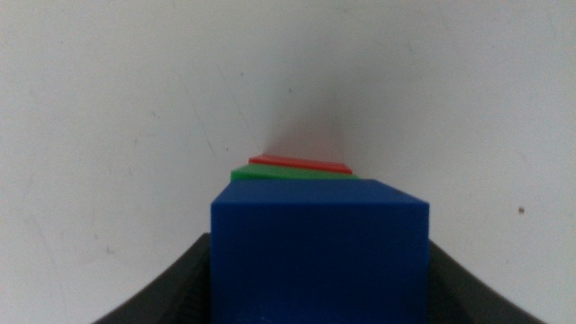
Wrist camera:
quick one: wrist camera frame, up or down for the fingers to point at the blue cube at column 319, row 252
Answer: up
